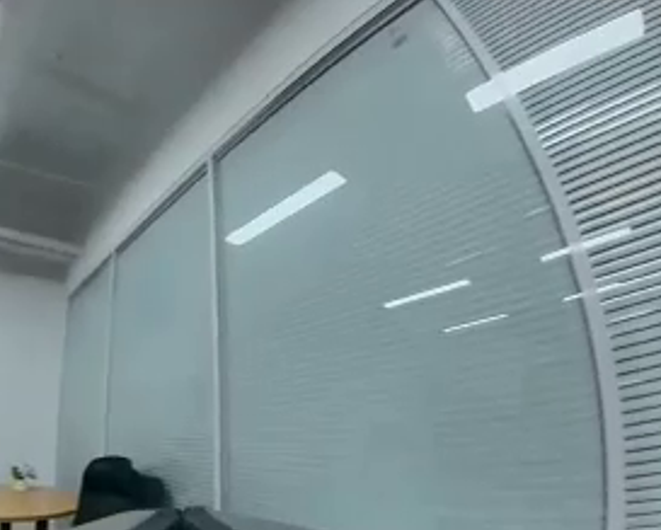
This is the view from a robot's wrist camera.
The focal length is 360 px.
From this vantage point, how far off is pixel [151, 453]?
138.7 centimetres.
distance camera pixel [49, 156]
266.2 centimetres or so.
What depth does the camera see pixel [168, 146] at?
Maybe 202.0 centimetres.
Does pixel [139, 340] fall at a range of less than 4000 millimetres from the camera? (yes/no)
Yes.
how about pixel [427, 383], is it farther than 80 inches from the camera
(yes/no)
No.
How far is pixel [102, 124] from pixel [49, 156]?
I'd say 66.1 centimetres.
